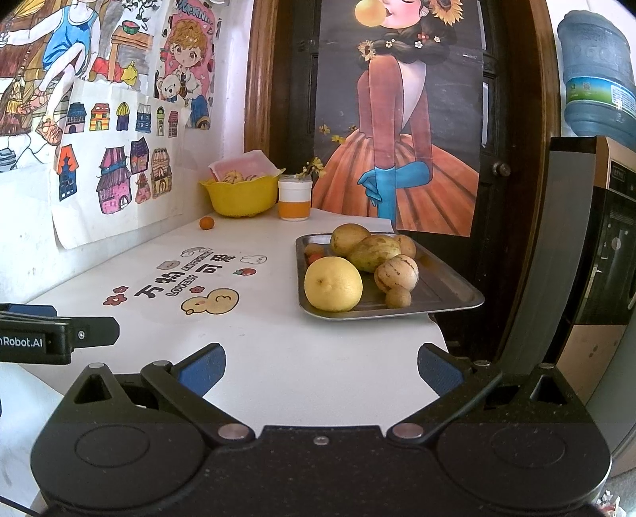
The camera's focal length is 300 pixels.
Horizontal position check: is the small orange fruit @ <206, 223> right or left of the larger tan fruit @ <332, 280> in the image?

Left

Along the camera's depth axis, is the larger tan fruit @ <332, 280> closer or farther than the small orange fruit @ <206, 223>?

Closer

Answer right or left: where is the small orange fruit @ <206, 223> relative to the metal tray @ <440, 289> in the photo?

Left

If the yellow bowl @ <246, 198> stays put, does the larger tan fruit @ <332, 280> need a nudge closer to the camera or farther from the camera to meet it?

Farther

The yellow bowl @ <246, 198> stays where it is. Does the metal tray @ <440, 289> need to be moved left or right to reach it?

Left

